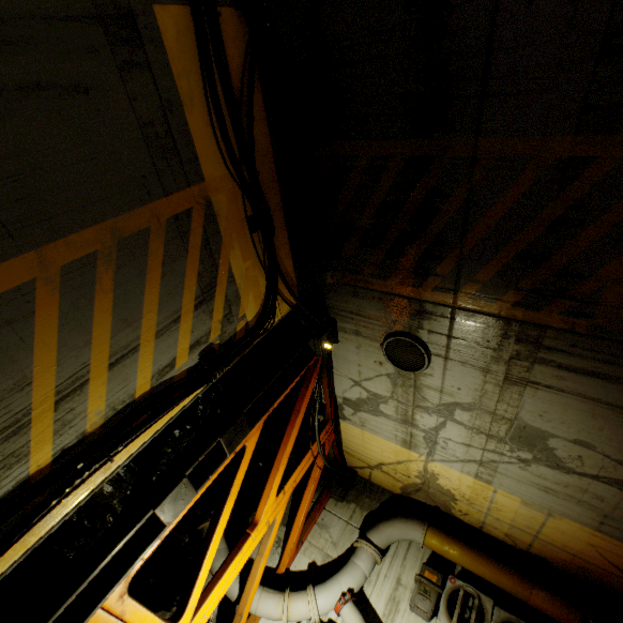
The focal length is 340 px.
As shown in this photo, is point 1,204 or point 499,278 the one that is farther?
point 499,278

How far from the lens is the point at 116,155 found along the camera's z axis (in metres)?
2.73

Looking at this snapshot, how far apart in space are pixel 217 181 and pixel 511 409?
16.8 ft

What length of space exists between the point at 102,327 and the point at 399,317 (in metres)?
3.97

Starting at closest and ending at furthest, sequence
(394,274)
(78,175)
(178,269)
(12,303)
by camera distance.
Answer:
(12,303) → (78,175) → (178,269) → (394,274)

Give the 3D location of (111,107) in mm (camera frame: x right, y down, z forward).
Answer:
(-1493, -1525, 2636)

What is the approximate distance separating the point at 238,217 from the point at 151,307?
54.9 inches

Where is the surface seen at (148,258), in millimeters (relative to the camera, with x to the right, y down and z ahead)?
(-1470, -475, 3134)

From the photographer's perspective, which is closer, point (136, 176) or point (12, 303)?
point (12, 303)

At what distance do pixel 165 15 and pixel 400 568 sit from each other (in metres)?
9.56

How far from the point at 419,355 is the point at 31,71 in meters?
5.25

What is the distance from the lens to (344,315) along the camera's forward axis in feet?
19.7

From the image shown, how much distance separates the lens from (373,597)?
6.88 metres

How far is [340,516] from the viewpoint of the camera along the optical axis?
8.24 metres

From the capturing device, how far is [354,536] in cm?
784

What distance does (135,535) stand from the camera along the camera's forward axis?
3889 millimetres

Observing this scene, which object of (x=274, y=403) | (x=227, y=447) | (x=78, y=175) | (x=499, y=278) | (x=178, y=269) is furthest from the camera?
(x=274, y=403)

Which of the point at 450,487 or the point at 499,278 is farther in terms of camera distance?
the point at 450,487

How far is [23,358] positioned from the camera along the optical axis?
2504mm

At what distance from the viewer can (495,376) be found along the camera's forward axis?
495 cm

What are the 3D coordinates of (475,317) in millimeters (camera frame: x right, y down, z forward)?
(2235, 83, 4609)

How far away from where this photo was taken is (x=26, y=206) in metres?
2.34

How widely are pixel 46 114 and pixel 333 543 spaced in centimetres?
892
